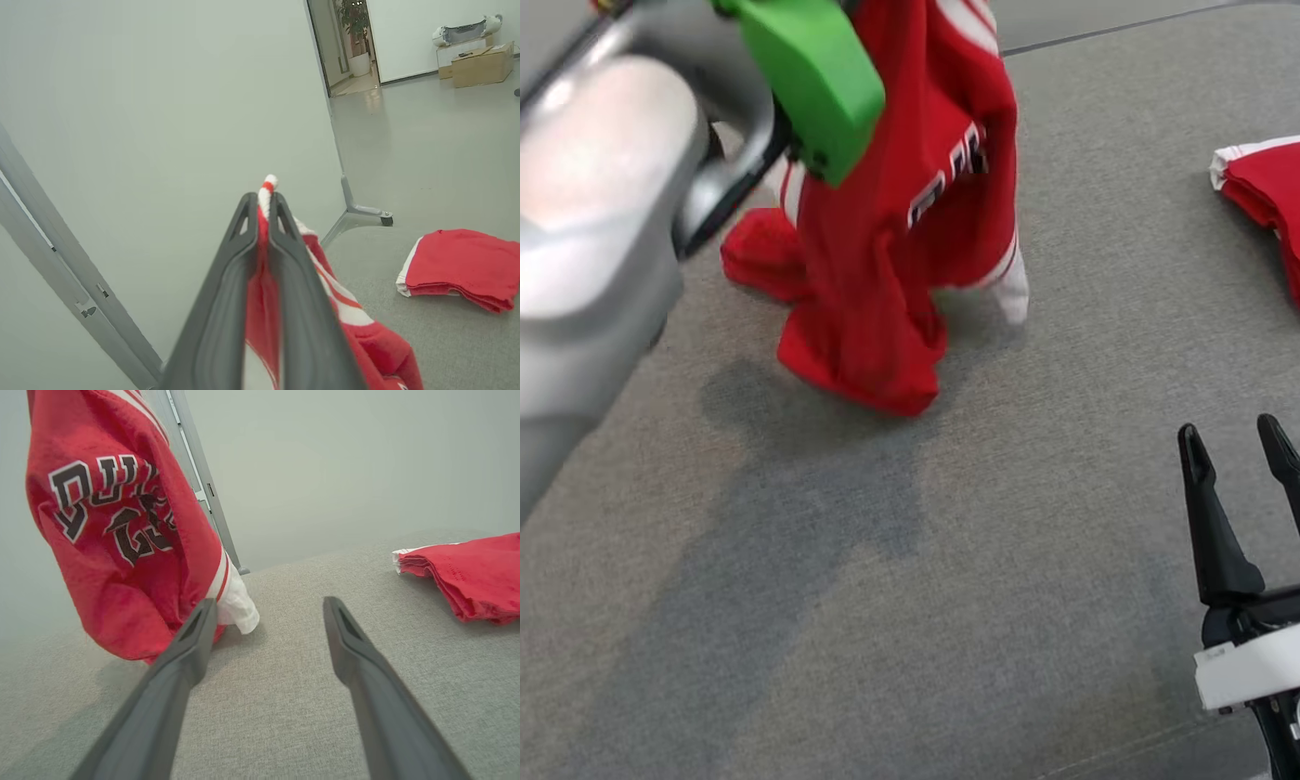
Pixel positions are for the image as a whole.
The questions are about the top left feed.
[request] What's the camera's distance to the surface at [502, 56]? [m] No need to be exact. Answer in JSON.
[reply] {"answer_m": 2.17}
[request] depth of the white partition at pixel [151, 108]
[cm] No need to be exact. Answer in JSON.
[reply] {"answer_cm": 55}
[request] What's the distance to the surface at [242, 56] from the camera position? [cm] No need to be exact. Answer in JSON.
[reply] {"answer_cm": 72}
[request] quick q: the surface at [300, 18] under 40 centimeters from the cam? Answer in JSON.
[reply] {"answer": false}
